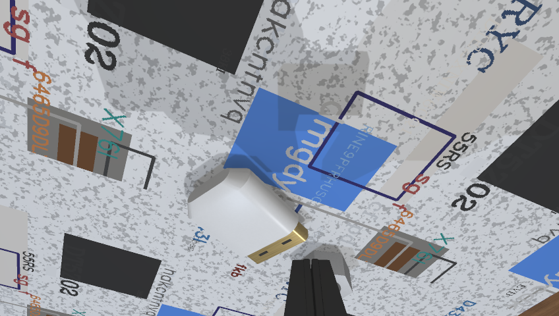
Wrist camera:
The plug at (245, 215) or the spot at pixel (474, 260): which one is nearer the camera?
The nearer one is the plug at (245, 215).
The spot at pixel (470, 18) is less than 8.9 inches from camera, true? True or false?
true
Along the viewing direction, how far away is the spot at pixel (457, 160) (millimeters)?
Roughly 140 millimeters.
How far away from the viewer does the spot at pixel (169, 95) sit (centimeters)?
Maybe 12.6 centimeters.
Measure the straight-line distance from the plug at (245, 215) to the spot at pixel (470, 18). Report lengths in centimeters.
Around 10.8 centimeters, point to point.
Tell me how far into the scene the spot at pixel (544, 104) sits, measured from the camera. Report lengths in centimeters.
Close to 12.4 centimeters.
